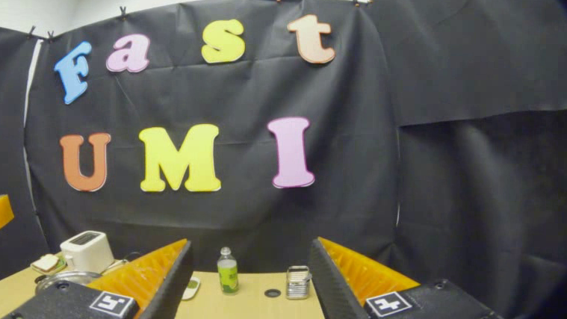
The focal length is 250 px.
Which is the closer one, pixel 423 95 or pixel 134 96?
pixel 423 95

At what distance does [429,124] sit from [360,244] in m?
0.62

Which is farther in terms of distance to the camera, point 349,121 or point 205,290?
point 349,121

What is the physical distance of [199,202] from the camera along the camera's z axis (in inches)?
36.02

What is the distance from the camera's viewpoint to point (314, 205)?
3.106 ft

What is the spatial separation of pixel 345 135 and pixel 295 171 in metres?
0.26

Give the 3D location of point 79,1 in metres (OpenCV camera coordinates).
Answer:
(-1.316, -1.227, 0.792)

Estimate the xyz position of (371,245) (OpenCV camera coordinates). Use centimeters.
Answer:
(39.8, 42.4, 94.7)

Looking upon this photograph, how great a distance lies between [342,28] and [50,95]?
1.52m

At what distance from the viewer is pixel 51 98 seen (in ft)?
2.46

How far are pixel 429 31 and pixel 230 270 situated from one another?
112.4 centimetres

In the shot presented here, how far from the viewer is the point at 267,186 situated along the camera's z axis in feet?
3.06

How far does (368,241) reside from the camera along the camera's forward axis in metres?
0.94

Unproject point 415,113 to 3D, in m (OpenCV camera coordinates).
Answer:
(0.507, -0.189, 0.795)

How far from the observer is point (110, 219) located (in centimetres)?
85.0

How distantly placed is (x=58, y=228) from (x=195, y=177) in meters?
0.85

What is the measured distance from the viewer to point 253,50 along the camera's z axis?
93.3 cm

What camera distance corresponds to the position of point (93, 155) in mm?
829

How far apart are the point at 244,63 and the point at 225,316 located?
1.06m

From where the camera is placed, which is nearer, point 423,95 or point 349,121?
point 423,95

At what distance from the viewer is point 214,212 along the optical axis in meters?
0.92
